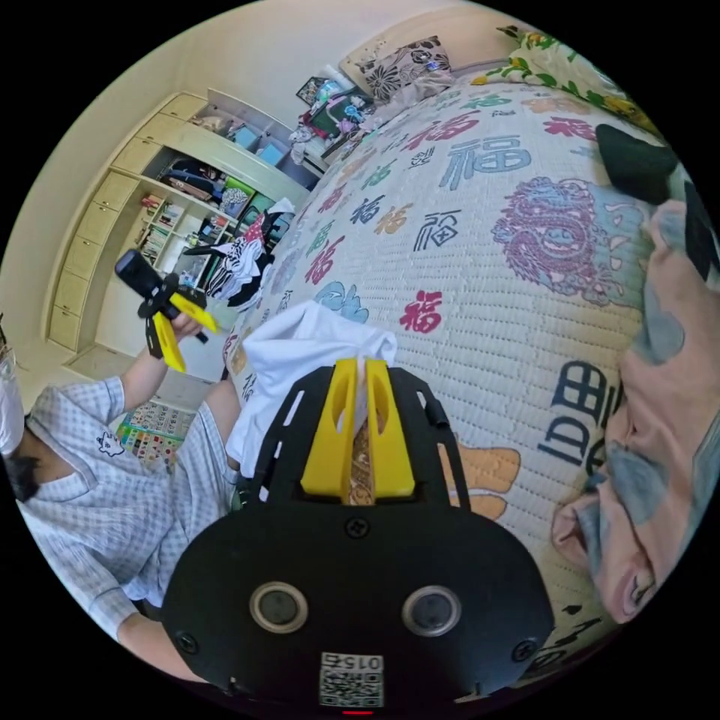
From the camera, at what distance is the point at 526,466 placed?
93 mm

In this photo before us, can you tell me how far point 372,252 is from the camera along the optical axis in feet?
0.839

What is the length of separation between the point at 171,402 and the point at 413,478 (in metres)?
2.389

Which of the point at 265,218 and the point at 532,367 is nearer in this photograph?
the point at 532,367

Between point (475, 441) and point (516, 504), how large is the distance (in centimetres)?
5.0

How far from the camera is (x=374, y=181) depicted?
0.332 m

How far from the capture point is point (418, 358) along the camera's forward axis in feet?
0.546

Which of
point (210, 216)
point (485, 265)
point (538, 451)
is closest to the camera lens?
point (538, 451)

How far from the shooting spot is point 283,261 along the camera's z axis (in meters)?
0.587

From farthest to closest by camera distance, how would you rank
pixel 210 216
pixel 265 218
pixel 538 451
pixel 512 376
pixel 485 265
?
pixel 210 216 > pixel 265 218 > pixel 485 265 > pixel 512 376 > pixel 538 451

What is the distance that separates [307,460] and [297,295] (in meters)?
0.384

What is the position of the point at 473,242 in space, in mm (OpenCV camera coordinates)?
(103, -108, 154)

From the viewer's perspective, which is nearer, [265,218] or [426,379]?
[426,379]

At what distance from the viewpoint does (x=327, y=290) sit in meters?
0.307

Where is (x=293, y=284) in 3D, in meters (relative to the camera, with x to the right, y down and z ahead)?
(-0.141, -0.174, 0.432)

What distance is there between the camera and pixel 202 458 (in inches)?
16.43

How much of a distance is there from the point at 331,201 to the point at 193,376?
9.081 feet

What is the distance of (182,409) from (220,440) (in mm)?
1706

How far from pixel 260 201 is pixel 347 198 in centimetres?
203.4

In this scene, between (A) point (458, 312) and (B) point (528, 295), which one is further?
(A) point (458, 312)

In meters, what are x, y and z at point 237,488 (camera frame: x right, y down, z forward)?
(-0.311, 0.319, 0.437)

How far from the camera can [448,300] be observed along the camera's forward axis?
16.3 centimetres

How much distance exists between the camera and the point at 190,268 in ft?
5.625
